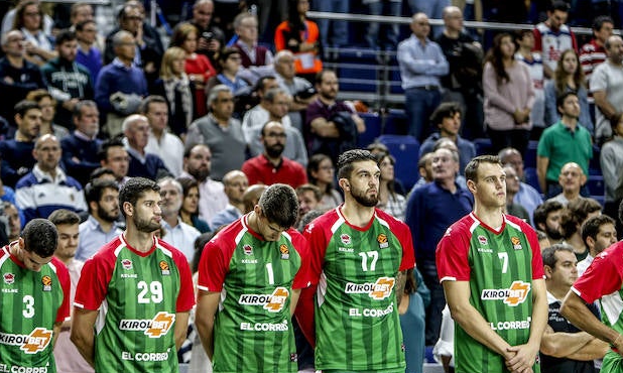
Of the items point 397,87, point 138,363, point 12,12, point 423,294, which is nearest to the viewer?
point 138,363

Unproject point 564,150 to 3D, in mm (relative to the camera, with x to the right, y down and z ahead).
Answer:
(2394, -339, 26322)

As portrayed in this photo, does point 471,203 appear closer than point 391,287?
No

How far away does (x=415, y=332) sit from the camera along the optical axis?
712 inches

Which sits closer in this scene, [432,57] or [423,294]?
[423,294]

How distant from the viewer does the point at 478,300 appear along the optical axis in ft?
52.5

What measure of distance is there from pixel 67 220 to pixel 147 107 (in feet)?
22.6

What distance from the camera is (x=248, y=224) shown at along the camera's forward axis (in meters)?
16.2

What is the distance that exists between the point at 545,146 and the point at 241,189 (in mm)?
5310

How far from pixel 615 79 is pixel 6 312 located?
13626 mm

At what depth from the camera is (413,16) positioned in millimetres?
28208

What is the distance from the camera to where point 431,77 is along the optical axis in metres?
27.8

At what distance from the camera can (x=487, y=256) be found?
15974 mm

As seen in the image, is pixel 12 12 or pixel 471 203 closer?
pixel 471 203

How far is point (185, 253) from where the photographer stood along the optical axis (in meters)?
20.5

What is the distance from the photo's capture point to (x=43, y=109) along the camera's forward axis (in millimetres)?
23756

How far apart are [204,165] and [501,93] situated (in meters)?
5.44

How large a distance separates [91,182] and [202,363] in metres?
2.42

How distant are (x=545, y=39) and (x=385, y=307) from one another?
1380 centimetres

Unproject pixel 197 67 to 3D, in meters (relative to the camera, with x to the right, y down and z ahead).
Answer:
(-1.13, -1.18, 27.42)

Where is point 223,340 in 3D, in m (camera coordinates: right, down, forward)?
(-0.51, 0.89, 16.06)

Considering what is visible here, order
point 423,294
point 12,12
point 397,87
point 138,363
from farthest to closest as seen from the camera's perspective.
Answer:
point 397,87 → point 12,12 → point 423,294 → point 138,363

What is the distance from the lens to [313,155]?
24797mm
